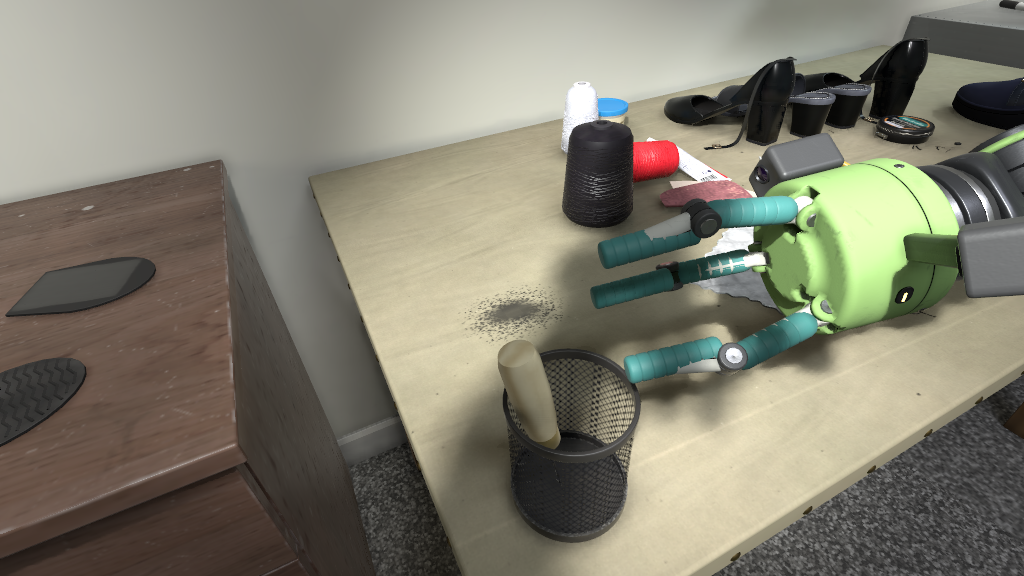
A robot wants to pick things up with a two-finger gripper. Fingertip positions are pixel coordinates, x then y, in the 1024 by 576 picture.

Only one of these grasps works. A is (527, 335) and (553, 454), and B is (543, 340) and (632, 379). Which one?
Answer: A

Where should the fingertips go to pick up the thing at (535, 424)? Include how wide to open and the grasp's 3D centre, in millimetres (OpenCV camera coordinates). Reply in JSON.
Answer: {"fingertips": [[485, 379], [566, 384]], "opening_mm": 48, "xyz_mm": [8, 55, 292]}

